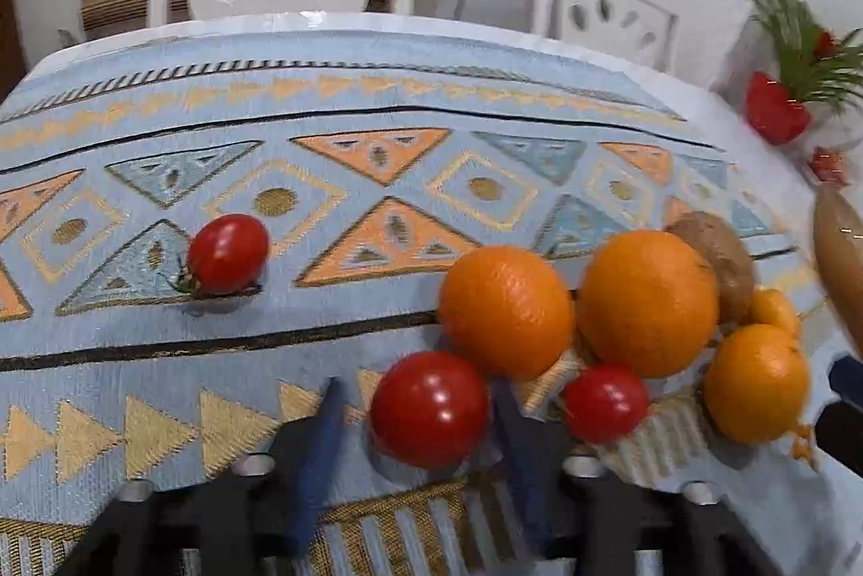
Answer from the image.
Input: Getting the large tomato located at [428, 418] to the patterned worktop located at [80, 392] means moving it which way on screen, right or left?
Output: left
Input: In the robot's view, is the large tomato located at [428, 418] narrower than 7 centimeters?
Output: yes
